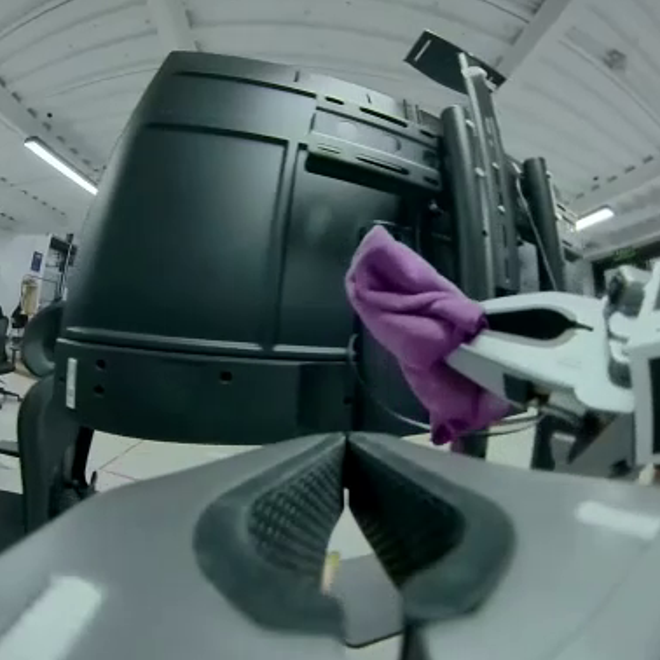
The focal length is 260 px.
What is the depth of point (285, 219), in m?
0.359
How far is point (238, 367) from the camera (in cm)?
28.7
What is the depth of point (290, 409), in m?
0.296
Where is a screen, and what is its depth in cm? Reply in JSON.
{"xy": [229, 261], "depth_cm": 32.8}
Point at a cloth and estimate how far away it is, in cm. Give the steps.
Pixel: (419, 327)
Endpoints: (388, 354), (474, 300)
Size in pixels = sqrt((474 - 388)**2 + (354 - 300)**2) = 102 px
Actual size ~ 6.8 cm
Depth = focal length * actual size / size in pixels = 260 * 6.8 / 102 = 17.3 cm
